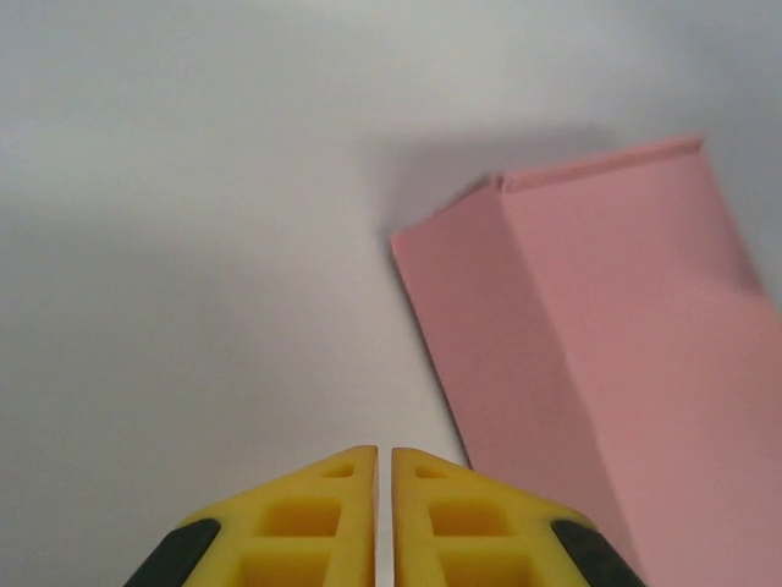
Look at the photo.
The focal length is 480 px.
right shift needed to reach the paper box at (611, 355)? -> yes
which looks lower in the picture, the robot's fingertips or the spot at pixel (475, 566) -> the spot at pixel (475, 566)
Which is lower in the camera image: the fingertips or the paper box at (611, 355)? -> the fingertips
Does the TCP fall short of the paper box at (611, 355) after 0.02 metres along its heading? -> yes
